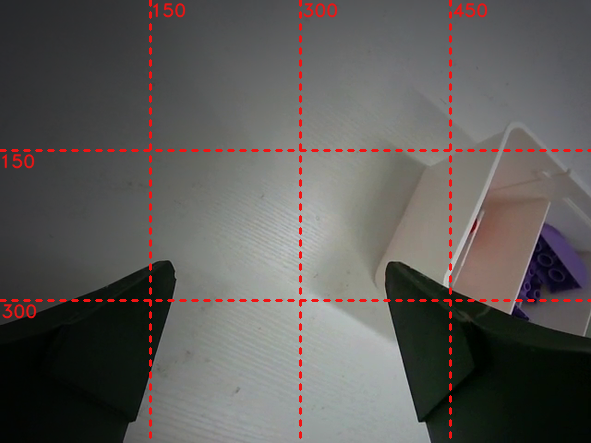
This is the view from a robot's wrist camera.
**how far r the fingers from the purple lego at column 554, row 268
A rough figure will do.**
~30 centimetres

